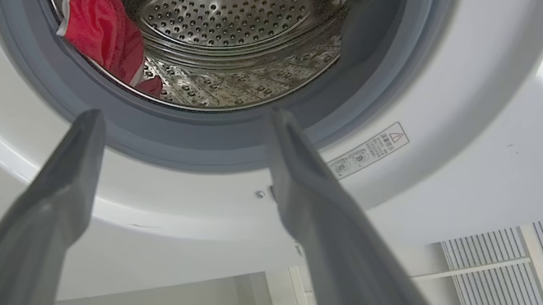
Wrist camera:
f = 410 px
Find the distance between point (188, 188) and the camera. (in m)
0.414 m
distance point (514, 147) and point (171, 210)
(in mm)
313 mm
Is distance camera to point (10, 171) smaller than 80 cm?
yes
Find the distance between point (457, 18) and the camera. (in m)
0.312 m
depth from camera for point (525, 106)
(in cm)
34.4 cm
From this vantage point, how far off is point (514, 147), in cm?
37.2 cm
